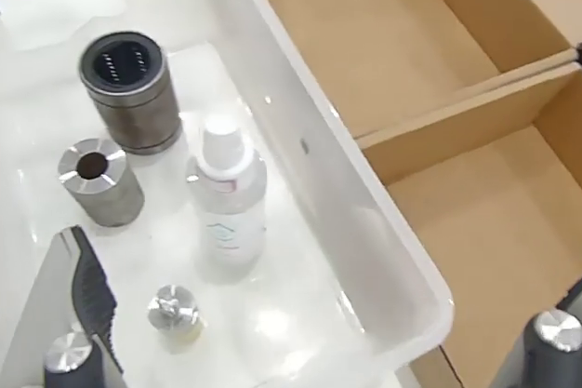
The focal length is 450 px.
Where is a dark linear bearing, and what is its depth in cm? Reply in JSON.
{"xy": [130, 94], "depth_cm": 25.8}
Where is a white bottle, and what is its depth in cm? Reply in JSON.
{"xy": [228, 199], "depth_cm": 20.7}
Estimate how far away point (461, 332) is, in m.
0.293
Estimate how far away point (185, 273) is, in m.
0.287
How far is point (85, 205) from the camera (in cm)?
26.0
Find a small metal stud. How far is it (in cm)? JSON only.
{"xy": [176, 315], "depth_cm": 23.3}
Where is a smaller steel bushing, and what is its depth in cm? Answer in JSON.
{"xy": [100, 180], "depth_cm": 25.3}
